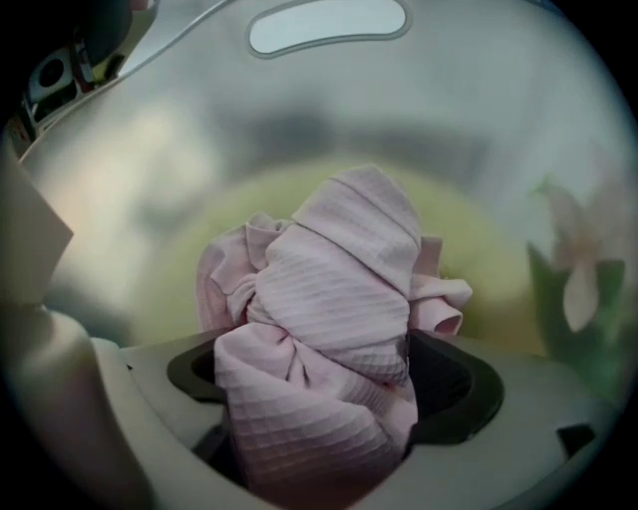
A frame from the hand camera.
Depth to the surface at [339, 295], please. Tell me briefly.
Depth: 0.084 m.
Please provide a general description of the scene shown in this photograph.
A bunched piece of fabric is held at the centre of the view, between the dark-edged parts of a pale gripper. Behind it is a blurred, light-coloured surface with a yellow-green area, a pale oblong shape near the top and a flower with green leaves on the right. The corners of the image are dark, as is typical of a wide-angle lens.
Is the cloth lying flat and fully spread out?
No, it is not.
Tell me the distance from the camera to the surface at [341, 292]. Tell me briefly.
That's 0.085 m.
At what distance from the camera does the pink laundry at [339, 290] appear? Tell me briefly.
It's 0.085 m away.
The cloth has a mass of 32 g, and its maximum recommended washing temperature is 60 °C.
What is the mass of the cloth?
The mass of the cloth is 32 g.
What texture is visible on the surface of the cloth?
A ribbed, waffle-like grid texture.
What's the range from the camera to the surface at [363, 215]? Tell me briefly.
I'd estimate 0.099 m.
